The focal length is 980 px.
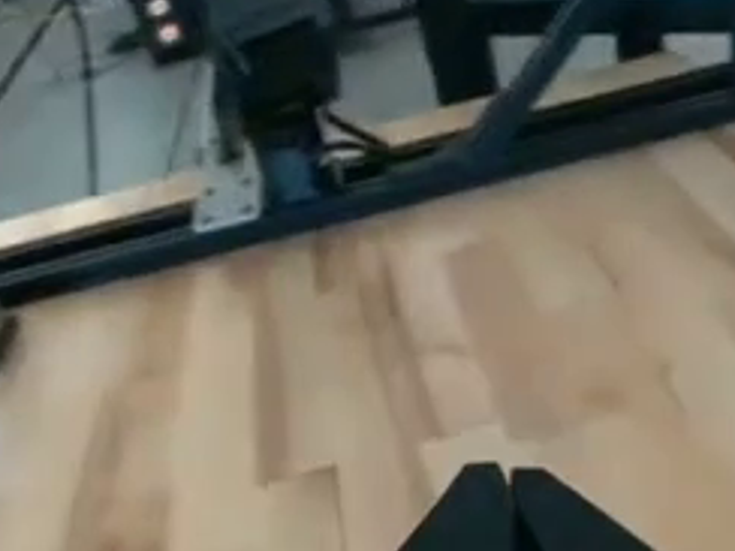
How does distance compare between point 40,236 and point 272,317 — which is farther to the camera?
point 40,236

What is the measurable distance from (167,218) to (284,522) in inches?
14.56

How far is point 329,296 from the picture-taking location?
652 mm

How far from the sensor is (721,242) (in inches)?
23.53

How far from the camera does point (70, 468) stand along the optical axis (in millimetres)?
555

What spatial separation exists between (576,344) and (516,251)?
0.394 ft

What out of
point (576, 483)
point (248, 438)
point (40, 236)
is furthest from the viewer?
point (40, 236)

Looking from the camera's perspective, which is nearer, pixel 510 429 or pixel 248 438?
pixel 510 429

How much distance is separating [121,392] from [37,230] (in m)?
0.29

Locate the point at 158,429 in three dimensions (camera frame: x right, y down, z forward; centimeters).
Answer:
(-12.0, 8.9, 56.7)

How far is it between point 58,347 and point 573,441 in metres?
0.38

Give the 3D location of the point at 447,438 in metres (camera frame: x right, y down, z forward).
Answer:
(0.041, 0.084, 0.499)

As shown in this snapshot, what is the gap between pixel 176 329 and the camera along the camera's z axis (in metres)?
0.66

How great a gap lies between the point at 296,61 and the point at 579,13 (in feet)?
0.66

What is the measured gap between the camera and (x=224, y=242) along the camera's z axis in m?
0.74

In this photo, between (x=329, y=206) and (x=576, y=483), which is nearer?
(x=576, y=483)

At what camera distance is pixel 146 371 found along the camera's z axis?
62.6cm

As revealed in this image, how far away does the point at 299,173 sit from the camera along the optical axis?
0.74m

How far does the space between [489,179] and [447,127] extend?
102mm

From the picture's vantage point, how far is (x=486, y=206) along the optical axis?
0.71 meters

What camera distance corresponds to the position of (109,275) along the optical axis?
748mm

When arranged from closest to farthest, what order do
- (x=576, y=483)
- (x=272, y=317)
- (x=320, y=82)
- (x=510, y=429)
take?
(x=576, y=483) → (x=510, y=429) → (x=272, y=317) → (x=320, y=82)

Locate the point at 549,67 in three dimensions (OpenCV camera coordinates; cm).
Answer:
(13.2, -14.9, 70.6)
